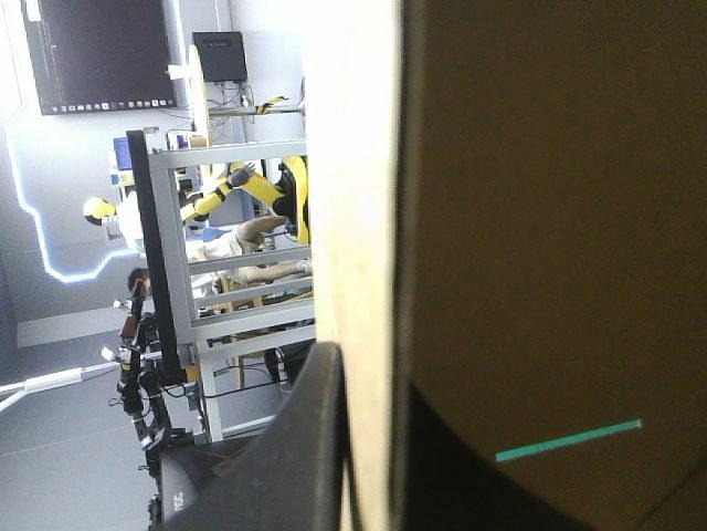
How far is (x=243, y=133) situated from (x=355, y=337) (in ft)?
12.824

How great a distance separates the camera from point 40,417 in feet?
11.061

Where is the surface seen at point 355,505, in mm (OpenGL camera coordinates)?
(1, -48, -99)

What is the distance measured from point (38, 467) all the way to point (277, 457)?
3580 mm

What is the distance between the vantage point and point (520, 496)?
6.4 centimetres

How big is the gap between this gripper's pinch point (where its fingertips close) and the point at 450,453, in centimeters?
4.7

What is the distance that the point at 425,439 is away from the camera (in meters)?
0.078

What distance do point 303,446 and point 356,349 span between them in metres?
0.025

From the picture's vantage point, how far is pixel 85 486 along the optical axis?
9.459 ft

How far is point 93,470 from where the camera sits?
117.45 inches

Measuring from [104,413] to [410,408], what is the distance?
3.824 meters

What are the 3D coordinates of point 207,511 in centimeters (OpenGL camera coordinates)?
(-1.6, -3.1, -6.2)

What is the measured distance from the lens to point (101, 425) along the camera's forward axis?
3.326 meters

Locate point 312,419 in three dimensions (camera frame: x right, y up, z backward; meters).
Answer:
(-0.006, -0.028, -0.084)

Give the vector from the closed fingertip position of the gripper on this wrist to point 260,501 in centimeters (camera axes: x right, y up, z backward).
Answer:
(-1.2, 0.1, 5.6)

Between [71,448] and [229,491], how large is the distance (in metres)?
3.638

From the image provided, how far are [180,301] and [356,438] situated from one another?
1131mm

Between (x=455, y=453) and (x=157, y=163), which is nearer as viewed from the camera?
(x=455, y=453)

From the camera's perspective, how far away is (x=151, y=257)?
1.123 meters

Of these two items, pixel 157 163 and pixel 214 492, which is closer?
pixel 214 492

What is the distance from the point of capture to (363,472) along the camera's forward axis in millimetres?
93

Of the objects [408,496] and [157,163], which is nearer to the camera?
[408,496]

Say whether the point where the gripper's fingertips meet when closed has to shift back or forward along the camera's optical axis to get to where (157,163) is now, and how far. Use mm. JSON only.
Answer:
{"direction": "forward", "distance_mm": 981}

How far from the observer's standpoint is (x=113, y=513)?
107.29 inches
